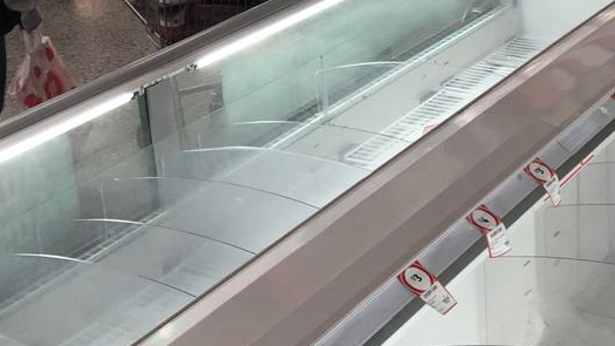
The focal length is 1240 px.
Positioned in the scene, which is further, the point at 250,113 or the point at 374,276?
the point at 250,113

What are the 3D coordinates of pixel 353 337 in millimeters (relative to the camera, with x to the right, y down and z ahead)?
(48, 170, 1298)

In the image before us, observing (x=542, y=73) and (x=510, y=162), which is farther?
(x=542, y=73)

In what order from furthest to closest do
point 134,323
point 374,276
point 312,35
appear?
point 312,35
point 134,323
point 374,276

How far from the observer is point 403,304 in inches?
53.7

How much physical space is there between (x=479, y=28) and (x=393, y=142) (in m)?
0.75

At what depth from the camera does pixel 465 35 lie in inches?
112

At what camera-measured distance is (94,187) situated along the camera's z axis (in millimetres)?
1920

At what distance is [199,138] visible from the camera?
2.09 m

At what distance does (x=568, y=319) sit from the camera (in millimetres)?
1769

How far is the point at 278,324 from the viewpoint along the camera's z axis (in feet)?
4.18

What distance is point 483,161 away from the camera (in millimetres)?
1648

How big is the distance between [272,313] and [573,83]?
2.71 feet

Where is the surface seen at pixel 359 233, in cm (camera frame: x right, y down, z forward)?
(6, 7, 146)

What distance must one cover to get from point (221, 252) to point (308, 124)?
53 cm

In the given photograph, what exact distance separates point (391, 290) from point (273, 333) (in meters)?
0.17

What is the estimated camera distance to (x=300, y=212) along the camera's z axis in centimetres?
188

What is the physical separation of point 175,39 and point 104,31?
2.45 m

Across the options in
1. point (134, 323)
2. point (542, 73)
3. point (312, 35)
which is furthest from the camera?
point (312, 35)

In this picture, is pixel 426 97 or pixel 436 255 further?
pixel 426 97

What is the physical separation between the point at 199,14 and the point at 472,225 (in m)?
2.49

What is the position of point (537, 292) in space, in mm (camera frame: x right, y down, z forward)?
(325, 169, 1753)

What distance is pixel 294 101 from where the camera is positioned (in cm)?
231
